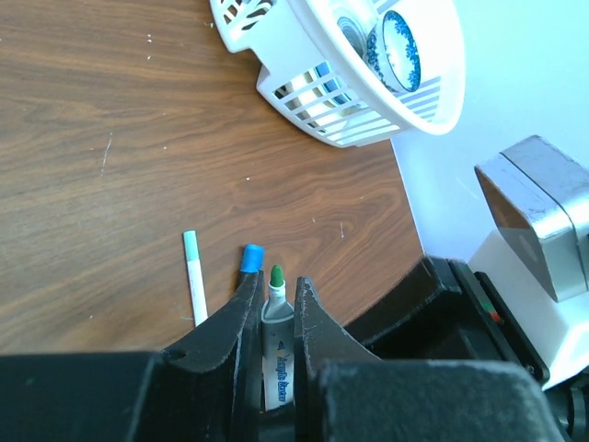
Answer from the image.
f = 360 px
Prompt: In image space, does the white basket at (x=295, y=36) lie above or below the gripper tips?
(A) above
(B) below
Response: A

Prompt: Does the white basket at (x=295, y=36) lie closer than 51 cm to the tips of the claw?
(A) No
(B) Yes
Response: B

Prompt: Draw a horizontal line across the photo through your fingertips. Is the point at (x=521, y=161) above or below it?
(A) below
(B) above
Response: B

